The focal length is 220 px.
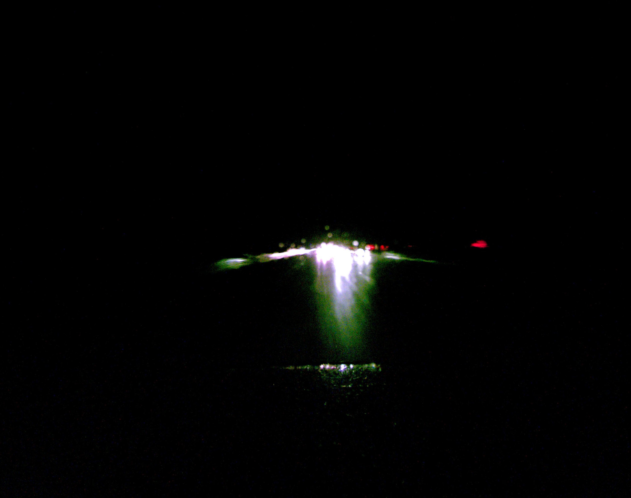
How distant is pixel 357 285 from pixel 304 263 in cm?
1507

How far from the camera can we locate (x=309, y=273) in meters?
14.7

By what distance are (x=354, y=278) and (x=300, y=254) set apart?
40150 millimetres

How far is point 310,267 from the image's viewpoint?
18954mm

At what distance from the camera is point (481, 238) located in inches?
2083

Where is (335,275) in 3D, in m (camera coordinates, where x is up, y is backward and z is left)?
(-1.44, -13.30, -1.11)

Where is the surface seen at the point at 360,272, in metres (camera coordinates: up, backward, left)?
(-1.37, -14.62, -2.86)

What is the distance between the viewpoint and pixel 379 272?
45.5ft

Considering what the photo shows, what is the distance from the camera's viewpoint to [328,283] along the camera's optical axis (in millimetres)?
10377

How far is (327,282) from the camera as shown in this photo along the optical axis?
35.1 ft

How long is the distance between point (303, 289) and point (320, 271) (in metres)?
6.24

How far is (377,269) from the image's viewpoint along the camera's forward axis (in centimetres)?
1571

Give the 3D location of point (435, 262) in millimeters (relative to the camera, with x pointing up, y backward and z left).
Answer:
(-1047, -20280, -10879)

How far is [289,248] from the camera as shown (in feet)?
152

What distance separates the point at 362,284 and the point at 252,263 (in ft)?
35.5

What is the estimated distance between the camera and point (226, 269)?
12999 millimetres
